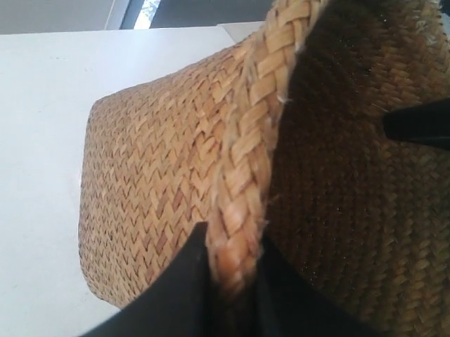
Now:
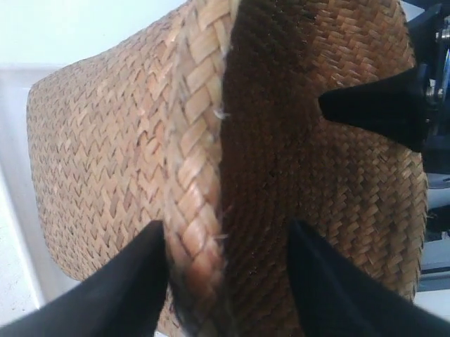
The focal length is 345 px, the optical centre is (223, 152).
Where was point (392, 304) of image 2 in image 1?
on the gripper
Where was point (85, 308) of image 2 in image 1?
on the gripper
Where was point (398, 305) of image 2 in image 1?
on the gripper
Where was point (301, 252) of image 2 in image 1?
on the gripper
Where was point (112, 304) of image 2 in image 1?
on the gripper
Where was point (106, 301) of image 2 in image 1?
on the gripper
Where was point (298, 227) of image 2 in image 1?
on the gripper
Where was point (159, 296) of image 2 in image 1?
on the gripper
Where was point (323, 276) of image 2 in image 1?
on the gripper
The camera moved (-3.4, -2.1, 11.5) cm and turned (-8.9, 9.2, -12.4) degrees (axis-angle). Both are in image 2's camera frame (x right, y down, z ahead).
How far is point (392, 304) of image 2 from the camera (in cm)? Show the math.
In image 1: it moves with the camera, so can't triangulate
Depth ≈ 7.0 cm
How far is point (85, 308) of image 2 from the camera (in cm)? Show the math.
In image 1: it moves with the camera, so can't triangulate
Depth ≈ 6.8 cm
